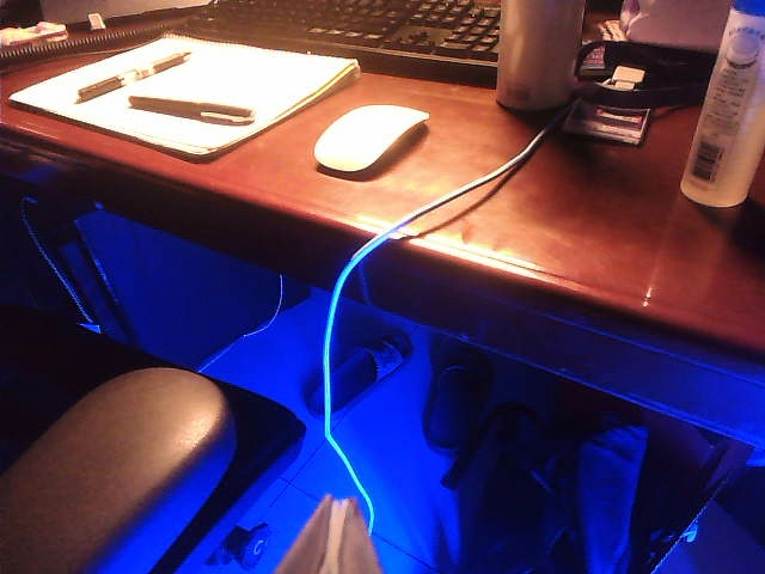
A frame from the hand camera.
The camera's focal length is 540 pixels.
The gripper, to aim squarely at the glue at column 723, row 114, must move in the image up.
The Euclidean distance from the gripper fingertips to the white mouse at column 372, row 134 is 14 in.
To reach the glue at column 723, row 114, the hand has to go right.
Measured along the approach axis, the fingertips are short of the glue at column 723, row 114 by 10 in.
